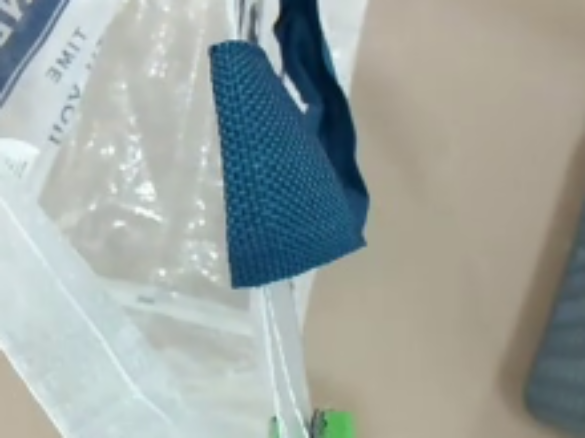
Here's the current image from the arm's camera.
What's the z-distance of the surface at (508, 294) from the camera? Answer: ~40.1 cm.
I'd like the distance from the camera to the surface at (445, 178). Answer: ~41.3 cm.
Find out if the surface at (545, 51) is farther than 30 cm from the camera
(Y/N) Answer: Y.
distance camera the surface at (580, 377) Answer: ~31.2 cm.
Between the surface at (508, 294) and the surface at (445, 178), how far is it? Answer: ~7.8 cm.
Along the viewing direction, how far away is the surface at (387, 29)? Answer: ~43.0 cm.
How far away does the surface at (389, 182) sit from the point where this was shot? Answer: ~41.2 cm.
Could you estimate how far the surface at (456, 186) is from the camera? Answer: ~41.2 cm.
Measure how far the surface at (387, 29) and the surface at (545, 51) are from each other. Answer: ~10.4 cm.
